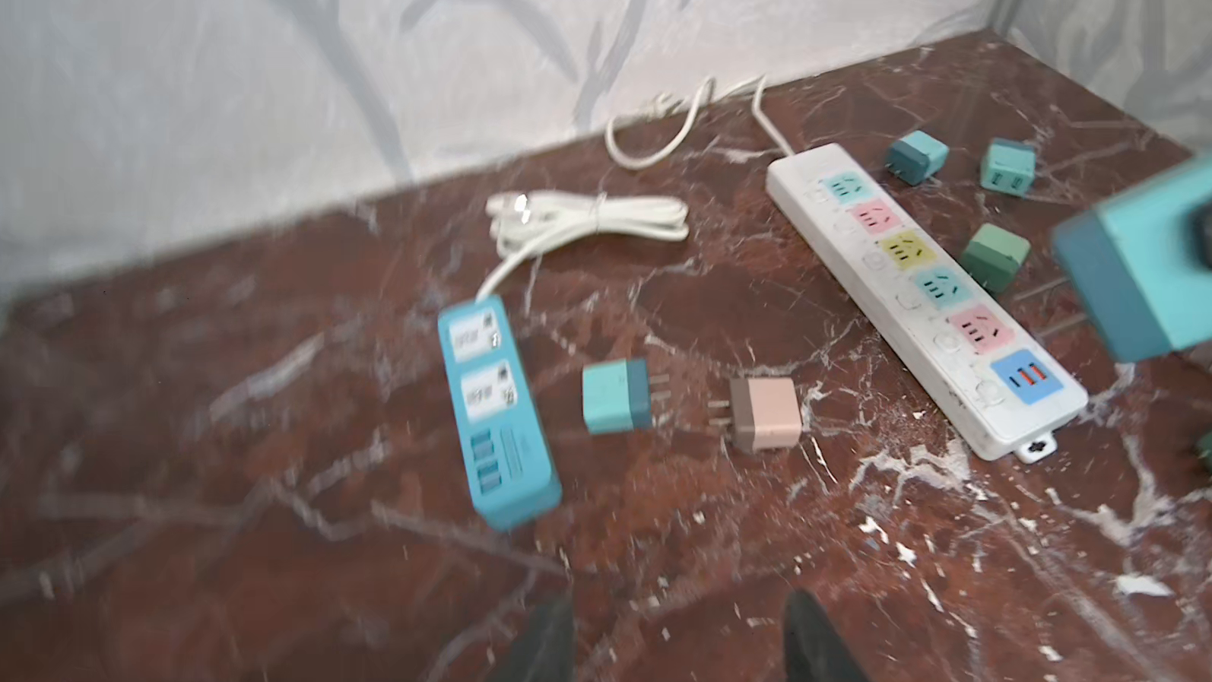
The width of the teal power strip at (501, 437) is 5.1 centimeters.
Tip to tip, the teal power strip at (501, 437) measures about 16.3 centimeters.
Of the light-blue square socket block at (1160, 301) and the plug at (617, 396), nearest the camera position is the light-blue square socket block.
